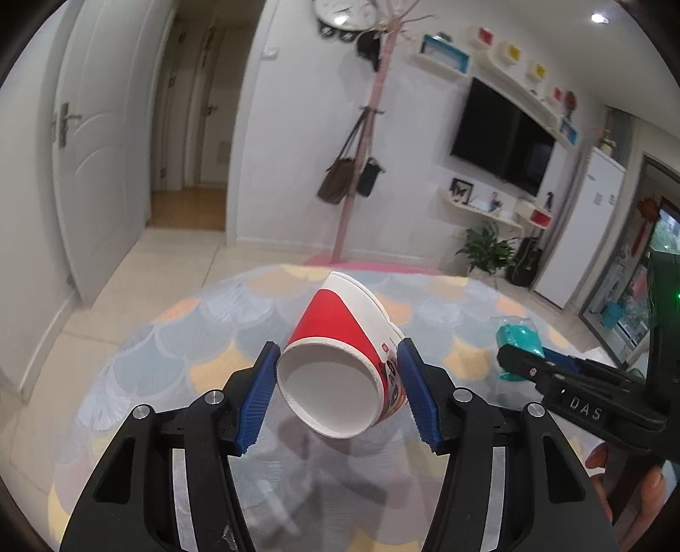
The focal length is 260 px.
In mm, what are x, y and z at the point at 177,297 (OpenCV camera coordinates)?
(-871, 85, 1202)

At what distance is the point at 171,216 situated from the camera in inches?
75.77

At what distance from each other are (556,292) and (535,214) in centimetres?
92.7

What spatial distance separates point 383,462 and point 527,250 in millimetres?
2735

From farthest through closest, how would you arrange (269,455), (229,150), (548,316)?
(229,150) > (548,316) > (269,455)

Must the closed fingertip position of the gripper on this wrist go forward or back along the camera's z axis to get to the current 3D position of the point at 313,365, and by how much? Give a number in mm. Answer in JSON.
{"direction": "back", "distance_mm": 28}

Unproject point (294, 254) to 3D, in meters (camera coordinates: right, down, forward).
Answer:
(-0.316, -0.188, 1.769)

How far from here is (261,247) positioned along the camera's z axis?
1740 mm

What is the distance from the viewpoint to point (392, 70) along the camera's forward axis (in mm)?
1176

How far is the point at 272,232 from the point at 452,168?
1.343 metres

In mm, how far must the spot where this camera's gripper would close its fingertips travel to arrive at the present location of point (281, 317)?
107

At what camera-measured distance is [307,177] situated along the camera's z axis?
59.49 inches

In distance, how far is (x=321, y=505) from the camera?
0.354ft

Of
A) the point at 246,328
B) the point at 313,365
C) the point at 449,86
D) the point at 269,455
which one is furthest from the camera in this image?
the point at 449,86

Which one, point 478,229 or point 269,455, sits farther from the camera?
point 478,229

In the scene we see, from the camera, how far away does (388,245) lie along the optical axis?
74.67 inches

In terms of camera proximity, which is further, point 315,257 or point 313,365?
point 315,257

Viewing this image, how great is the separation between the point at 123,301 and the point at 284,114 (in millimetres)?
1388

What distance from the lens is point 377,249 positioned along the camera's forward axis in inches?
74.88

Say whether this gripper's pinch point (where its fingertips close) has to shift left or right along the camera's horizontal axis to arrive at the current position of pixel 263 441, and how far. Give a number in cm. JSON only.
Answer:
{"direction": "left", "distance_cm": 4.7}

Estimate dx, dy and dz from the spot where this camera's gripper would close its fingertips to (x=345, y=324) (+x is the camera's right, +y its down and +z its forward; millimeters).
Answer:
(2, -17, -22)

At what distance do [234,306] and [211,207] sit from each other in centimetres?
236.8

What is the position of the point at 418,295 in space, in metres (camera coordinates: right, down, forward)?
(0.090, 0.016, 0.291)

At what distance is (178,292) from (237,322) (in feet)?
4.267

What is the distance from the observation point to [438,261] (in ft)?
6.769

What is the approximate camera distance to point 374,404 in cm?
9.7
